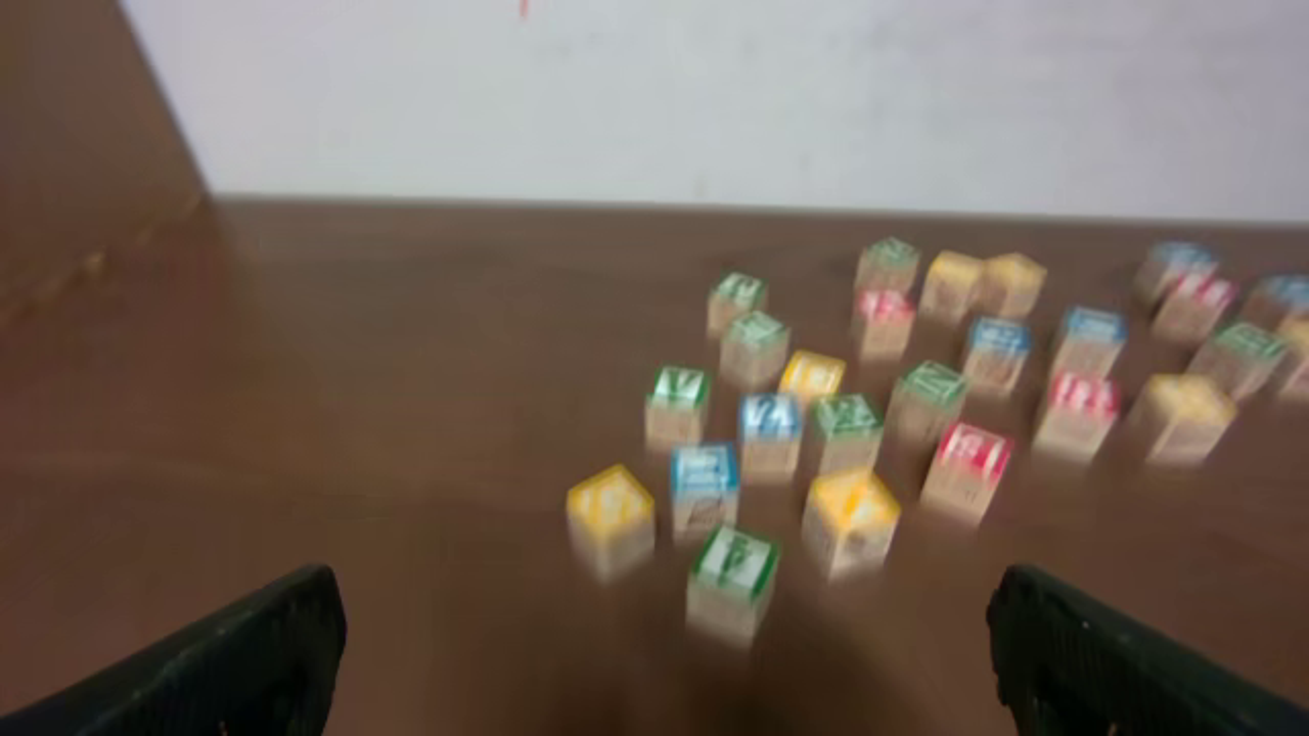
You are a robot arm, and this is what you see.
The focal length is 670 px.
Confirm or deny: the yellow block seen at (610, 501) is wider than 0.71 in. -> yes
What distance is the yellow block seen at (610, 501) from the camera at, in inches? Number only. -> 11.7
